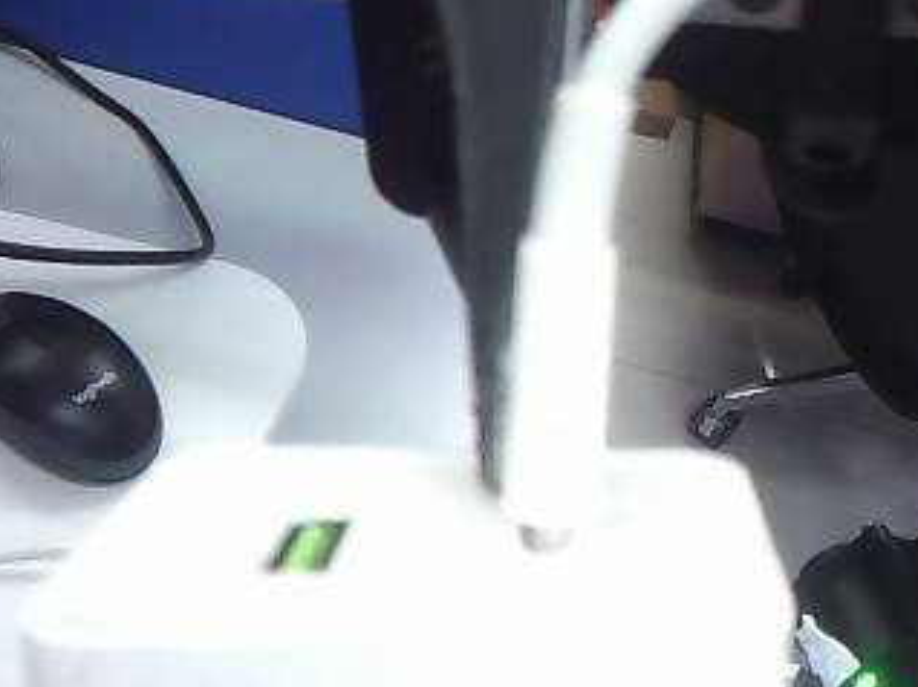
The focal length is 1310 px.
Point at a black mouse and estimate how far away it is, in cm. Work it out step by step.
Position in the image: (44, 382)
Edge pixels: (3, 441), (102, 325)
Apparent span = sqrt((102 - 3)^2 + (441 - 325)^2) = 153 px
True span: about 6.0 cm
Depth = focal length * true span / apparent span = 1310 * 6.0 / 153 = 51.4 cm
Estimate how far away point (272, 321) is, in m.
0.63
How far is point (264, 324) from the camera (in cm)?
62.7
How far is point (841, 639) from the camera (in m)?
0.52
